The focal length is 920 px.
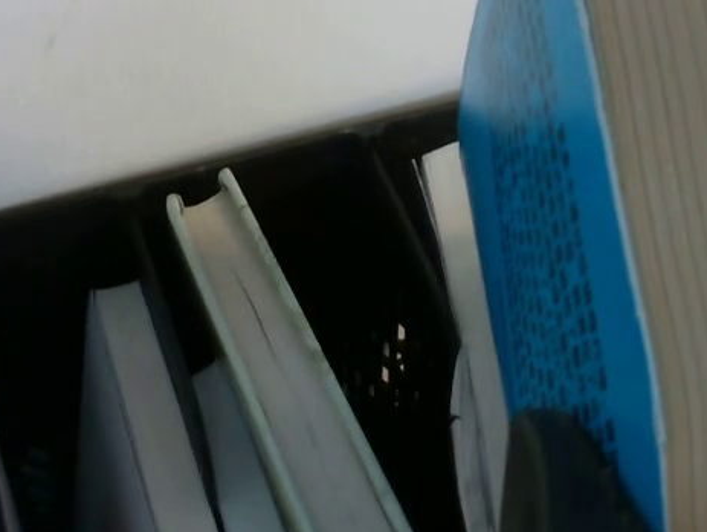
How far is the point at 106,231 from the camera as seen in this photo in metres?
0.303

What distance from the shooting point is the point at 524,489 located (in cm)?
9.8

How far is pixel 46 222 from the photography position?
0.967 feet

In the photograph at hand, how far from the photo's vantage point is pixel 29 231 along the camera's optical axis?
0.293 metres

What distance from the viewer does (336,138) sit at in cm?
34.0

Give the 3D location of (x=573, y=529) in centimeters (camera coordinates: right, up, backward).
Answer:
(1.9, -2.3, -8.4)

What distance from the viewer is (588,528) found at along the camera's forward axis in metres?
0.084

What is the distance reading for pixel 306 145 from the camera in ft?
1.100

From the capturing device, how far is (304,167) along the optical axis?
337 mm

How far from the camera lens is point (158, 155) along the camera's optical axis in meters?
0.311
